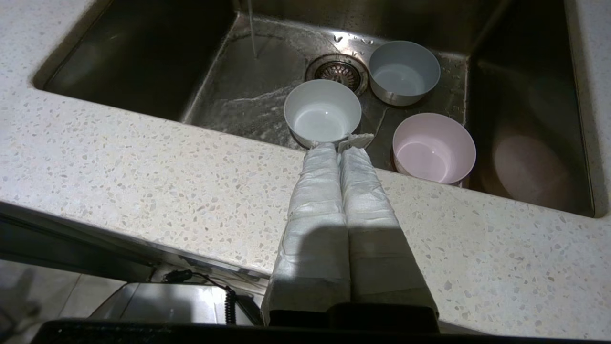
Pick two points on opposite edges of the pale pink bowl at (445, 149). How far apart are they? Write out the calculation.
True size ≈ 13.3 cm
Edges: (393, 138), (475, 156)
Size in pixels = √((475 - 393)² + (156 - 138)²) = 84 px
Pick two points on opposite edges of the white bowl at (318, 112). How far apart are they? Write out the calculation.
True size ≈ 12.7 cm
Edges: (285, 117), (360, 106)
Size in pixels = √((360 - 285)² + (117 - 106)²) = 76 px
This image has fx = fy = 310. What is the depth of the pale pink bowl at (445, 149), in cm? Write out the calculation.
Distance = focal length · true size / size in pixels = 310 · 13.3 / 84 = 49.1 cm
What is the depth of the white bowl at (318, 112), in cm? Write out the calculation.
Distance = focal length · true size / size in pixels = 310 · 12.7 / 76 = 51.8 cm
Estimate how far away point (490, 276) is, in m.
0.204
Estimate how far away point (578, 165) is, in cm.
27.1
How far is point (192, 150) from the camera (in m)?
0.238
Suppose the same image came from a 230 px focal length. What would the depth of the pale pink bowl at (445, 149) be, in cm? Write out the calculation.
Distance = focal length · true size / size in pixels = 230 · 13.3 / 84 = 36.4 cm
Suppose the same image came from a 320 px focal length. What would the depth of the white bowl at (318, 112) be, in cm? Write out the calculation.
Distance = focal length · true size / size in pixels = 320 · 12.7 / 76 = 53.5 cm
